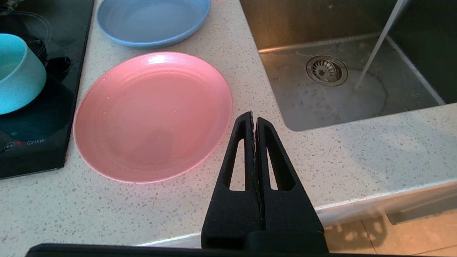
Q1. How wide is the pink plate at (x=152, y=119), so I know how far to open the claw?
A1. 19.7 centimeters

Q2. From the camera's point of view, which is nearer: the dark cooktop at (x=50, y=22) or the pink plate at (x=152, y=119)?
A2. The pink plate

